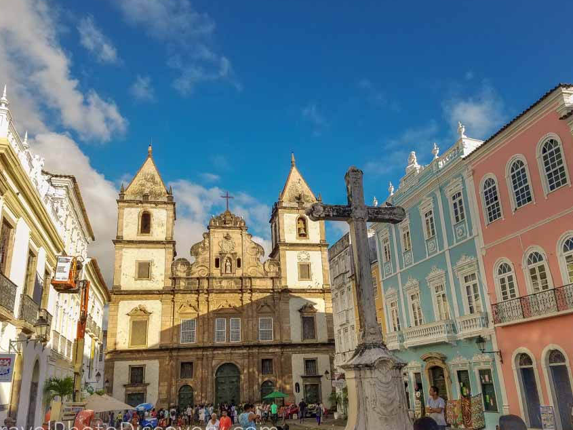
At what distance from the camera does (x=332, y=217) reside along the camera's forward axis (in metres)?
11.5

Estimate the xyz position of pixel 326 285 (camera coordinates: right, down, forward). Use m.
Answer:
(3.46, 6.14, 42.55)

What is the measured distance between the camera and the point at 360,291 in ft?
34.9

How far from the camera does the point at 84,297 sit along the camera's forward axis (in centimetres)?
2514

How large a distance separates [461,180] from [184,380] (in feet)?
87.7

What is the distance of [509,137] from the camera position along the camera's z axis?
1840 cm

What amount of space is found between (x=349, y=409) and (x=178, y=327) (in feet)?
102

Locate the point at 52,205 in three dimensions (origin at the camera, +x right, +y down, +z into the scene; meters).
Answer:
(-9.73, -0.38, 20.58)

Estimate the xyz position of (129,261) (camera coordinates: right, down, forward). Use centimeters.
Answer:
(-1274, 379, 4016)

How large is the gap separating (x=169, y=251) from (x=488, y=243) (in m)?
28.1

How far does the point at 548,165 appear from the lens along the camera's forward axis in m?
16.6

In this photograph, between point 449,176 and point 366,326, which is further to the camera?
point 449,176

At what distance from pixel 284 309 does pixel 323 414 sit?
8802 millimetres

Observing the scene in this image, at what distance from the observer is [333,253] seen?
4088cm

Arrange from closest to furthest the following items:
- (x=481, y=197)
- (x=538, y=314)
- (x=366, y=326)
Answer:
1. (x=366, y=326)
2. (x=538, y=314)
3. (x=481, y=197)

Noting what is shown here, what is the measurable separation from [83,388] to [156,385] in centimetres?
921

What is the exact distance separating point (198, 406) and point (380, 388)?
29934 mm

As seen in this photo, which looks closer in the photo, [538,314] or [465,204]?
[538,314]

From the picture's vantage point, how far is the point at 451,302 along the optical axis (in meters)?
20.7

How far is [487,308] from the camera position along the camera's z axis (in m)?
18.8

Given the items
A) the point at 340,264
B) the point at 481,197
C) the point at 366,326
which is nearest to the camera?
the point at 366,326

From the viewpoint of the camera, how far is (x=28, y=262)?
17603 millimetres

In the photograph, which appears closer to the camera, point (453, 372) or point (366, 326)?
point (366, 326)
